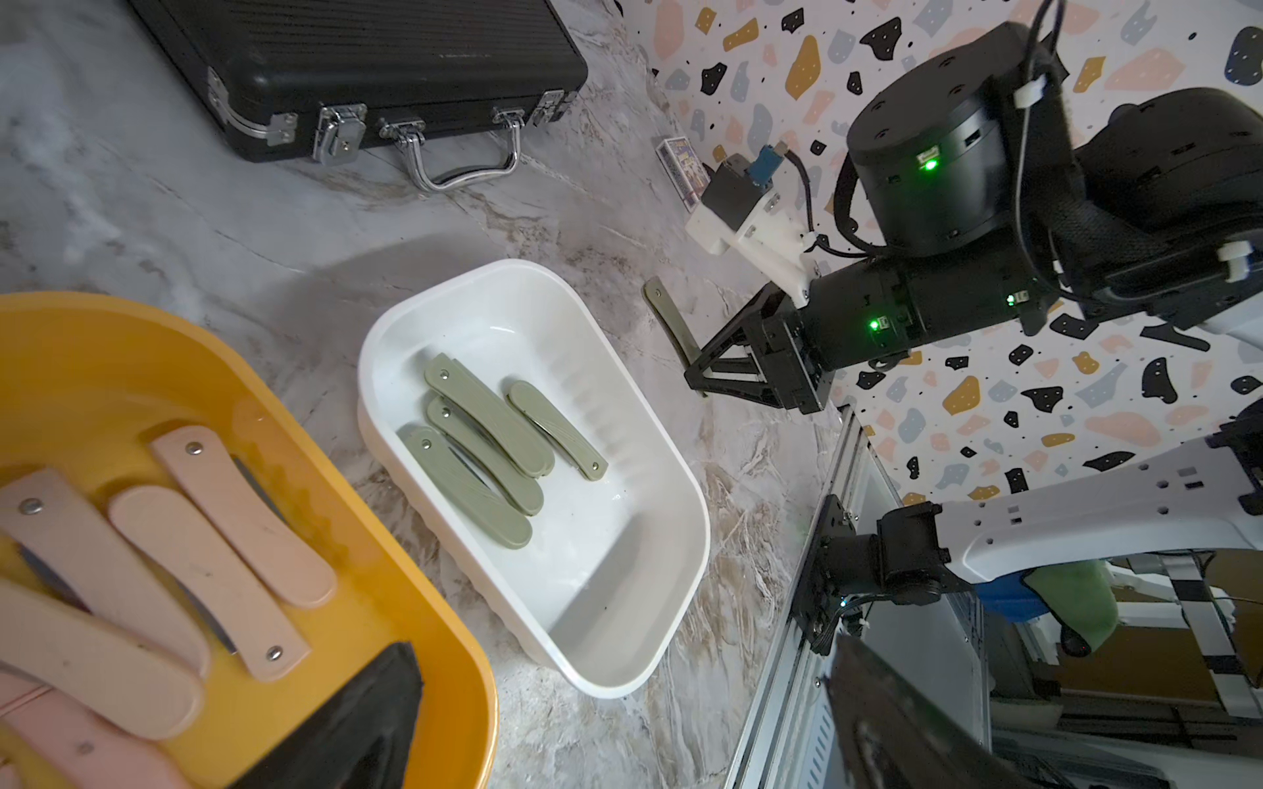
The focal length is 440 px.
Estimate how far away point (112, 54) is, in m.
0.23
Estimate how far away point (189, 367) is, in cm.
18.4
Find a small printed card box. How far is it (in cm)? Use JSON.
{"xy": [683, 169], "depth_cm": 57.1}
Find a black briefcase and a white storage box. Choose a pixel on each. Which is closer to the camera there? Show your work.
Black briefcase: pixel (356, 62), depth ≈ 25.2 cm
White storage box: pixel (614, 581), depth ≈ 33.7 cm
Depths: 25.2 < 33.7
Closer: black briefcase
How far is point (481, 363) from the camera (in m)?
0.32
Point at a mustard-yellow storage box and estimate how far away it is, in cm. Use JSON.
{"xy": [102, 328], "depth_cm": 16.2}
